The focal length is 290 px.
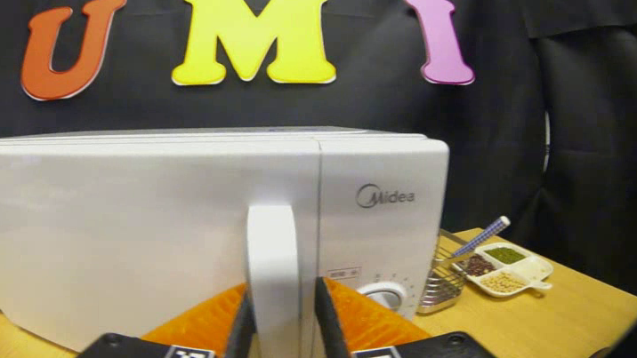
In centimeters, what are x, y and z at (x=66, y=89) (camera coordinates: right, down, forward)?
(-55.3, -21.0, 40.9)

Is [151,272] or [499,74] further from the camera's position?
[499,74]

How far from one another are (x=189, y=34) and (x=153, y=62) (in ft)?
0.341

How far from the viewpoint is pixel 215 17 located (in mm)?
483

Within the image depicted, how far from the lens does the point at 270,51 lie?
20.69 inches

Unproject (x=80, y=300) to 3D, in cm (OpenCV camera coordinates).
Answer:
(-15.0, 9.7, 11.9)

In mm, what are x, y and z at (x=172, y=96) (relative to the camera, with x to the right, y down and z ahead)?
(-293, -185, 492)

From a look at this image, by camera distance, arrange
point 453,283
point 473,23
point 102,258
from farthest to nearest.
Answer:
point 473,23 → point 453,283 → point 102,258

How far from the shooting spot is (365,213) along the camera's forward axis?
13.5cm

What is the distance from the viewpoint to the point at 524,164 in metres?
0.704

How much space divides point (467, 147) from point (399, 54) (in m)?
0.308

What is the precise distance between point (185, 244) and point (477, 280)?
0.369 metres

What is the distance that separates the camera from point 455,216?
0.665 meters

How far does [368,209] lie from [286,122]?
17.68 inches

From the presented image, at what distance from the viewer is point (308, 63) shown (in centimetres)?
54.5

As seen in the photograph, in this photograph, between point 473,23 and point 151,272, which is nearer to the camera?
point 151,272

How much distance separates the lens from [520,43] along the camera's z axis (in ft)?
2.116

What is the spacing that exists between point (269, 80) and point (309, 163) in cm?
47.2

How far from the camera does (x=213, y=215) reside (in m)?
0.125

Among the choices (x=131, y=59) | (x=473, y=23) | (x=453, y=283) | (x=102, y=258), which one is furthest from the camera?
(x=473, y=23)

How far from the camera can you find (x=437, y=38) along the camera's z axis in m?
0.575

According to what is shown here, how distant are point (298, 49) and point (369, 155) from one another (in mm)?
507
